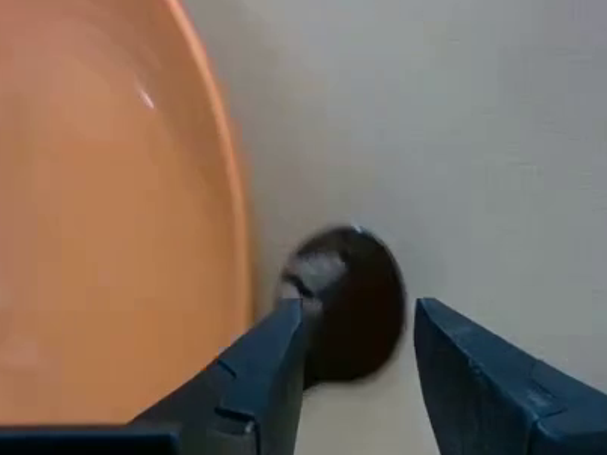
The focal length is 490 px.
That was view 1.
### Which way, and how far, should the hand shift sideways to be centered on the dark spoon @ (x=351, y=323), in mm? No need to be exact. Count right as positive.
-3

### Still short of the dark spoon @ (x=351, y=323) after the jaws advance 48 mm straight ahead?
no

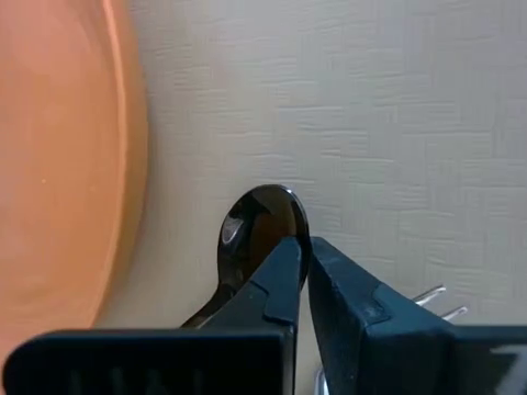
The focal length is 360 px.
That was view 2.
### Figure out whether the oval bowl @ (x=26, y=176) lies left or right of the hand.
left

